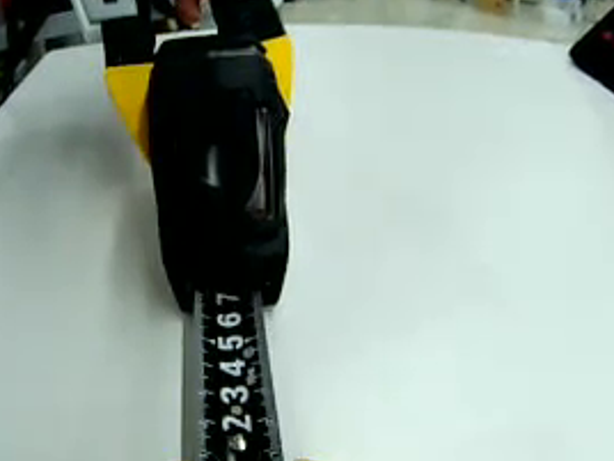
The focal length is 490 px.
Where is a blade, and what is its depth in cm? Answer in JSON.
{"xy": [232, 441], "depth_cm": 11.9}
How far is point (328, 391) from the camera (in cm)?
14.9
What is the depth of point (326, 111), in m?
0.310
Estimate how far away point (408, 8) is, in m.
3.237
